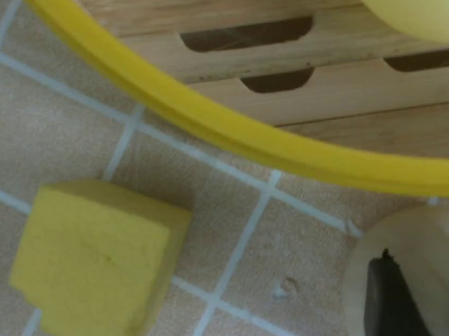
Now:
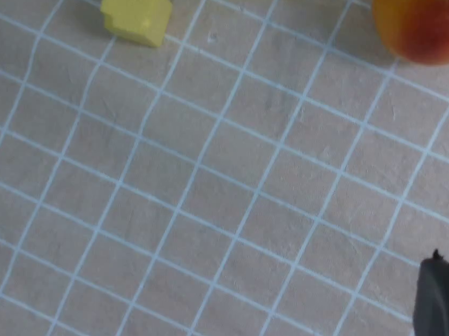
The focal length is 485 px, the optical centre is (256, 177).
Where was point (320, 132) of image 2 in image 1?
out of view
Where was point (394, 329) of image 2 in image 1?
out of view
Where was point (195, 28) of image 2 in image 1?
[242, 273]
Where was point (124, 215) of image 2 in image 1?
out of view
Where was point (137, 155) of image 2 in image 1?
out of view
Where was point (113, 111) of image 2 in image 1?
out of view
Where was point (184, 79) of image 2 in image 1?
out of view
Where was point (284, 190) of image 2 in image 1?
out of view
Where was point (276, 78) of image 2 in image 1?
out of view
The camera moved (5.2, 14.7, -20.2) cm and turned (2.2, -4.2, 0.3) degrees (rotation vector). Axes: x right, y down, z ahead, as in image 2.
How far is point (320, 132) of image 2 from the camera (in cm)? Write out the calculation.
Same point in image 1: out of view, so can't triangulate
Depth by eye ≈ 35.2 cm
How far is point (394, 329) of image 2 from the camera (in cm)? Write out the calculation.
Same point in image 1: out of view, so can't triangulate
Depth by eye ≈ 34.9 cm
